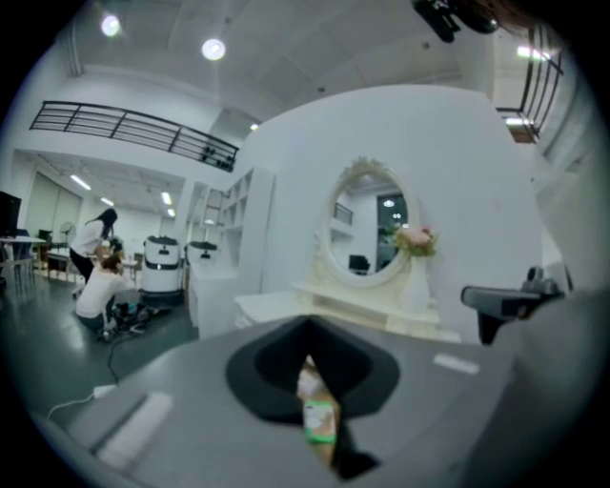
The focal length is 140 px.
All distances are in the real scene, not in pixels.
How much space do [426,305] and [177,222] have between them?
11.415 ft

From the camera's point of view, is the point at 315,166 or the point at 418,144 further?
the point at 315,166

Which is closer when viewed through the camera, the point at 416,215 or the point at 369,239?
the point at 416,215

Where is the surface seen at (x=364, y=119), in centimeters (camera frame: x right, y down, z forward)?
(42.1, -89.2, 79.7)

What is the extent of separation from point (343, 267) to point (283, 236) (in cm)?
61.7

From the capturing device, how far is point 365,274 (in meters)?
0.66

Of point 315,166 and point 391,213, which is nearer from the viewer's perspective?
point 391,213

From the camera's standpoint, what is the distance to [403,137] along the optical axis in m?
0.61

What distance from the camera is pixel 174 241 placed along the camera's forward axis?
1788 mm

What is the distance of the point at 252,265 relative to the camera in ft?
4.21

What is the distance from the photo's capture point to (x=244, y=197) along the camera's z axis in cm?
136.0

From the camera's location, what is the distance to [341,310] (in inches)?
26.55

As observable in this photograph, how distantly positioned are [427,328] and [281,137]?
84.55 inches

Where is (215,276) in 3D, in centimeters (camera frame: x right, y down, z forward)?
(-78.5, 29.1, 112.1)

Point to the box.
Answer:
(319,419)

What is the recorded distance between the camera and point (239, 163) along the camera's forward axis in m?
2.65

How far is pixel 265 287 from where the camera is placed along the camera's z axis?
1292mm

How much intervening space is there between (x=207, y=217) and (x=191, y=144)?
2.21m
